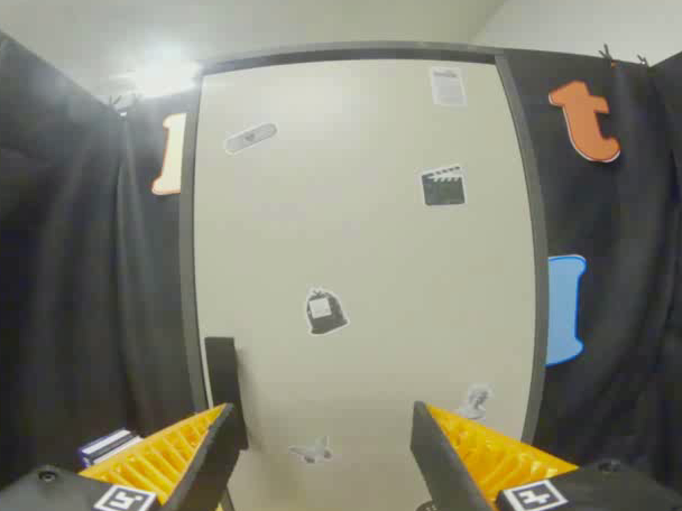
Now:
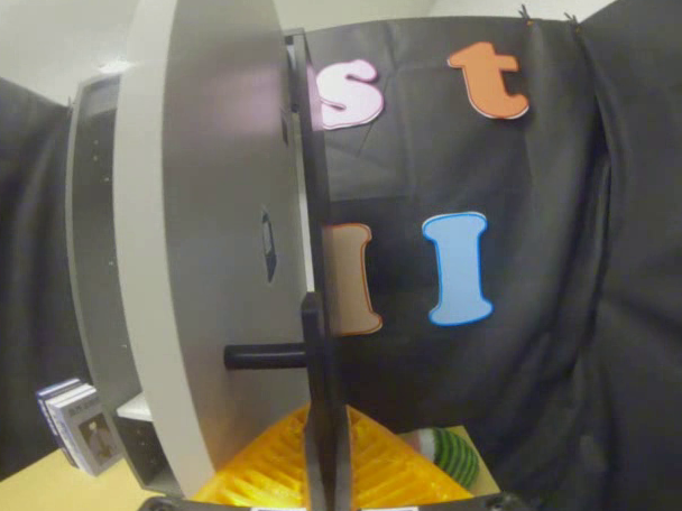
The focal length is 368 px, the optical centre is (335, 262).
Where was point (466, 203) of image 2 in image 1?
[569, 245]
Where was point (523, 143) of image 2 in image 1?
[615, 187]
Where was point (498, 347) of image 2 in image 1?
[585, 384]
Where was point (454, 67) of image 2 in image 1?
[555, 106]
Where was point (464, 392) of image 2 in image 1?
[547, 428]
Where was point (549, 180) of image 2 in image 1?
[636, 224]
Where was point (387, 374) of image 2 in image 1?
hidden
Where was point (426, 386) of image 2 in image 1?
hidden
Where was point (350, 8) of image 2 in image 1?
[399, 31]
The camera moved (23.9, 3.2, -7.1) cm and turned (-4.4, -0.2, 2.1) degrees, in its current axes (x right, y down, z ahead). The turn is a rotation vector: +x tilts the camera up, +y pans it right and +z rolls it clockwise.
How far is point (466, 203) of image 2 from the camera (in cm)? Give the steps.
Same point in image 1: (569, 245)
Lens distortion: too large to triangulate
Depth by eye ≈ 79.7 cm
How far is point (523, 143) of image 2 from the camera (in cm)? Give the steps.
Same point in image 1: (615, 187)
Lens distortion: too large to triangulate
Depth by eye ≈ 74.3 cm
